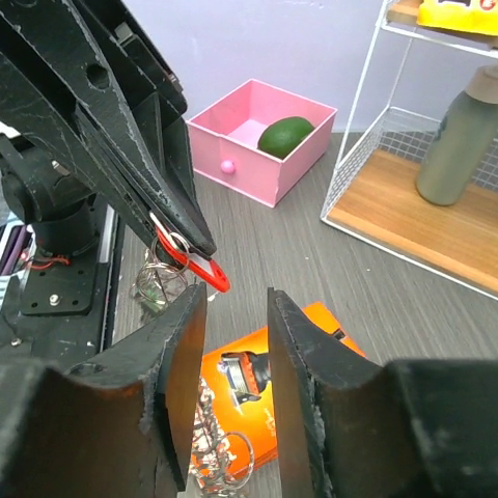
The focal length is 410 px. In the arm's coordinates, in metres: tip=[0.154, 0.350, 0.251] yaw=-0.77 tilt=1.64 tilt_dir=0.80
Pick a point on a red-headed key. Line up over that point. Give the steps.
Red-headed key: pixel (208, 272)
Spot straight below the gripper: (219, 470)
Offset right in the image ≈ -0.010 m
Offset up in the image ≈ 0.022 m
Image right, in the arm's axes = (cos(yaw), sin(yaw)) = (cos(-0.77), sin(-0.77)) = (0.718, -0.696)
Image up, in the arm's axes = (-sin(yaw), cos(yaw)) = (0.696, 0.718)
Move = offset right × image right + offset up × image up = -0.010 × (0.718, -0.696) + 0.022 × (0.696, 0.718) = (0.008, 0.023) m
Target = tip + move = (0.154, 0.350) + (0.008, 0.023) = (0.162, 0.373) m
Distance to move = √(0.008² + 0.023²) = 0.024 m
Lined up already (within 0.02 m)? 0.024 ≥ 0.02, so no
